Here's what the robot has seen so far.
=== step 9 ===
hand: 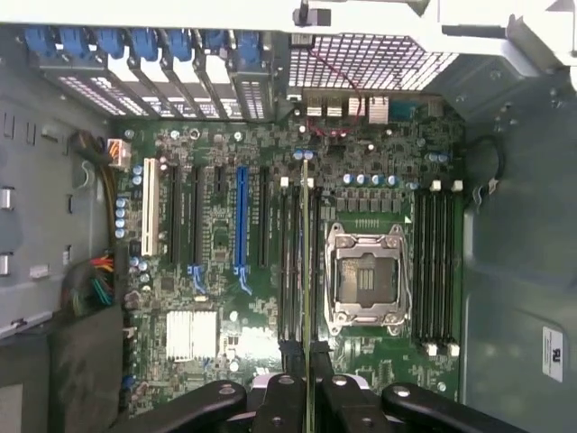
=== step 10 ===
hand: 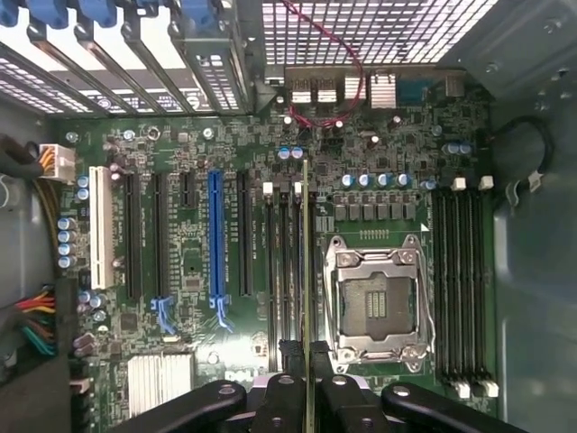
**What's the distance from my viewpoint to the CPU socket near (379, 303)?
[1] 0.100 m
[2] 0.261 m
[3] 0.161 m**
2

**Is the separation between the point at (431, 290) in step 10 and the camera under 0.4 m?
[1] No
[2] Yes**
2

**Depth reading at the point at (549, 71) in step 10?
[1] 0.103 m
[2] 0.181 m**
2

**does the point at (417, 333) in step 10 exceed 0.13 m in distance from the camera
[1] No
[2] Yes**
2

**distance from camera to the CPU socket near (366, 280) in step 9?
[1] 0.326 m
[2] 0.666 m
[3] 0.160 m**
1

